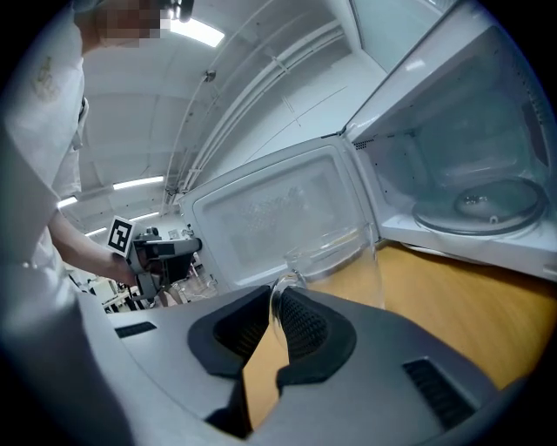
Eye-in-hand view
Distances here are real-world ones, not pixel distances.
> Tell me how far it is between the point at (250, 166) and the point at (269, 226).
11.2 cm
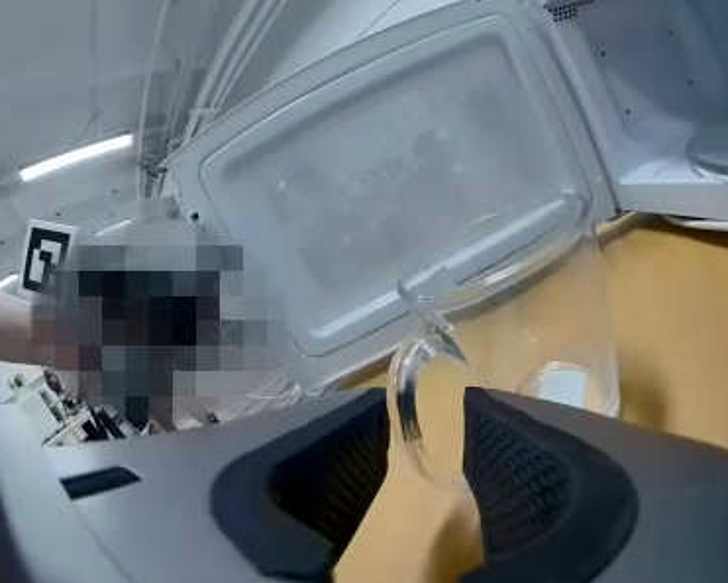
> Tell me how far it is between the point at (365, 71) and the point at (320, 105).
4.5 cm
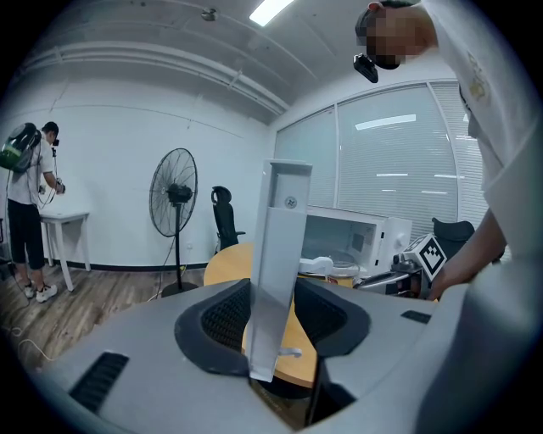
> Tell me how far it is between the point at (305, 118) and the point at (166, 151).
196.5 cm
